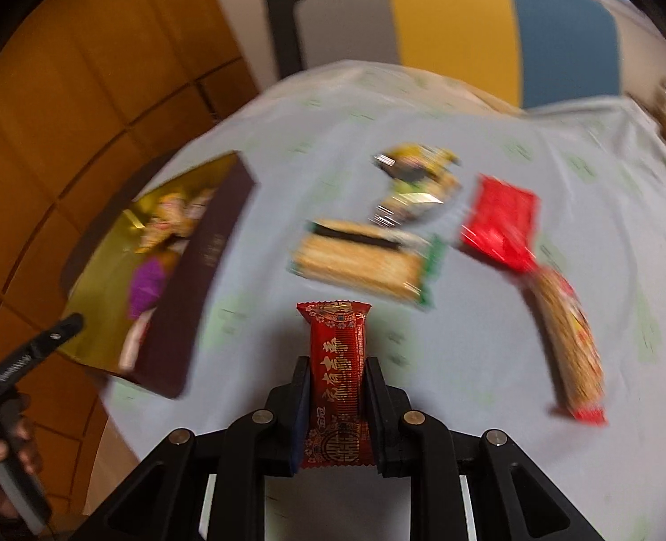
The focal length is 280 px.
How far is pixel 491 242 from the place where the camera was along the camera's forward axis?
0.17 m

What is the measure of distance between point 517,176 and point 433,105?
486mm

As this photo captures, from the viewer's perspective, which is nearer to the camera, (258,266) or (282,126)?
(258,266)

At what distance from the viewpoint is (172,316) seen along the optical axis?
181 millimetres

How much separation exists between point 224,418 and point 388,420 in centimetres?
13.3

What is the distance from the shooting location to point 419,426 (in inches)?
2.62

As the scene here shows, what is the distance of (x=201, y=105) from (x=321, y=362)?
4.378ft

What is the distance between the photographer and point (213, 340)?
0.20 metres

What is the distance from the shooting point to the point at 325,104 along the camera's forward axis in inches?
18.67

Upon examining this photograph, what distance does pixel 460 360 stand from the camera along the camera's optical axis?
14.3 cm

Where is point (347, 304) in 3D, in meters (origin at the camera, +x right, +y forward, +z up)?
(0.006, 0.121, -0.015)

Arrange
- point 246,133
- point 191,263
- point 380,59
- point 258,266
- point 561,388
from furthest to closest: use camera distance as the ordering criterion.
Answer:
point 380,59 > point 246,133 > point 258,266 > point 191,263 > point 561,388

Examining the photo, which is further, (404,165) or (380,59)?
(380,59)

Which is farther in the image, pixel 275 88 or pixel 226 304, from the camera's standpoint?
pixel 275 88

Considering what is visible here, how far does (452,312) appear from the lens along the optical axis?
0.16m

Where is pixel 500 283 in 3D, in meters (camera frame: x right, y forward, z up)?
(0.116, 0.165, -0.007)

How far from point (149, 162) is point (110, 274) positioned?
2.008 feet

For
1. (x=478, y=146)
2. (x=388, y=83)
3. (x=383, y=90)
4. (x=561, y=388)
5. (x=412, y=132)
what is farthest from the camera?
(x=388, y=83)

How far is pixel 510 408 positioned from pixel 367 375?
3.82 inches

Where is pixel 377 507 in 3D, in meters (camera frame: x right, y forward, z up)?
(0.023, 0.103, -0.124)

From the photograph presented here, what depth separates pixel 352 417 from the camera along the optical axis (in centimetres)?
9.3

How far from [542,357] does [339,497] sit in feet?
0.48

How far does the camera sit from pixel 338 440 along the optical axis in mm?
89
